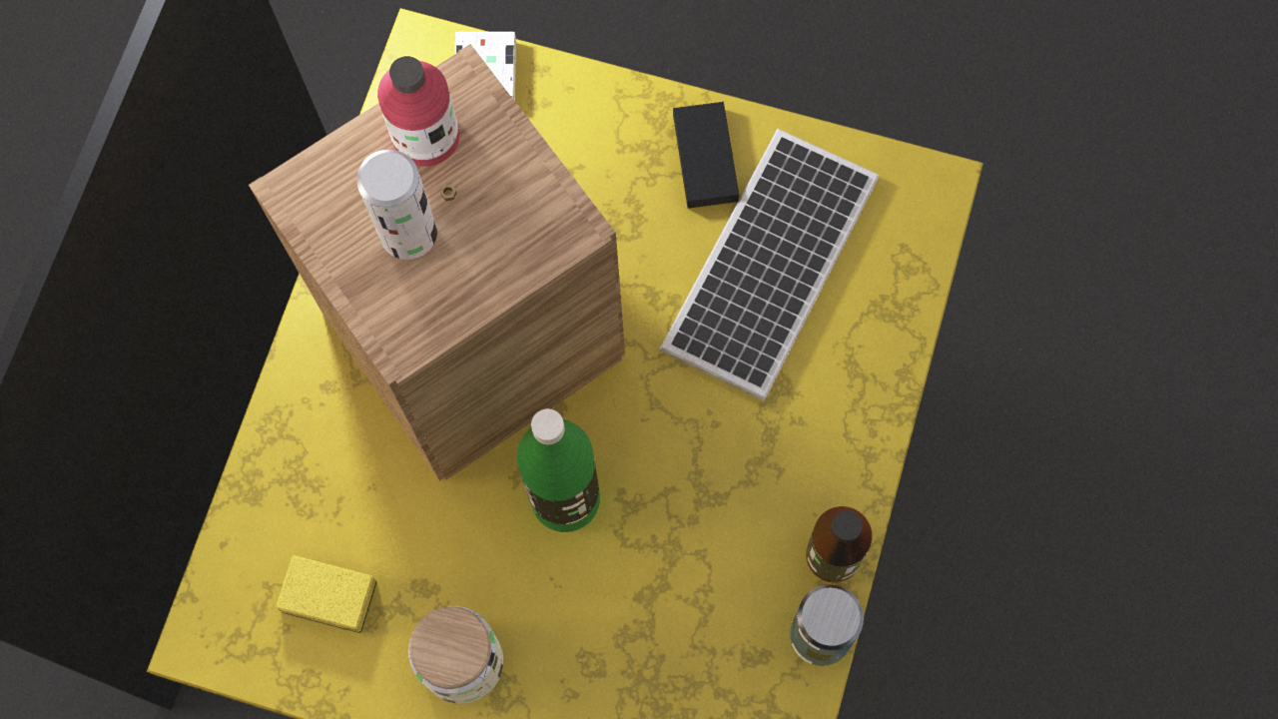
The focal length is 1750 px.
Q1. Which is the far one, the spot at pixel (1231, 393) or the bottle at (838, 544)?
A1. The spot at pixel (1231, 393).

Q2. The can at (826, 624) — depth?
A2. 1.7 m.

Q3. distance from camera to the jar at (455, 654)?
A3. 1.8 m.

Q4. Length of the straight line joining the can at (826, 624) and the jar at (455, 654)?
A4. 0.4 m.

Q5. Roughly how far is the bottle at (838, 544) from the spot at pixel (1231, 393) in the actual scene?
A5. 1.2 m.

